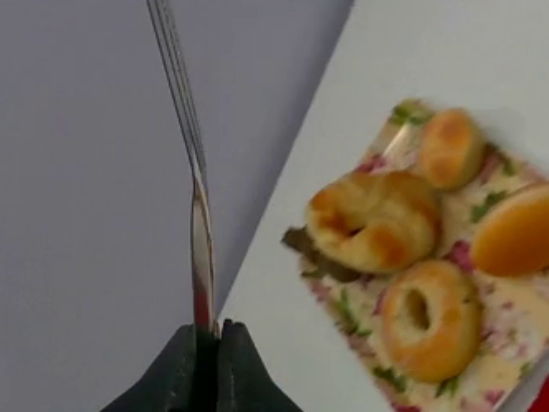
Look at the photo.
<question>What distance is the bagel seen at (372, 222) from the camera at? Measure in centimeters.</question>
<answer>about 53 centimeters</answer>
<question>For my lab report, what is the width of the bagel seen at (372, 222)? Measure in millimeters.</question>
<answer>about 109 millimeters</answer>
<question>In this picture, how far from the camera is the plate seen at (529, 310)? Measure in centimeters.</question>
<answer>about 46 centimeters</answer>
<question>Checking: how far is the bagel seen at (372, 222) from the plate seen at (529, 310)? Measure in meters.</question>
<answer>about 0.14 meters</answer>
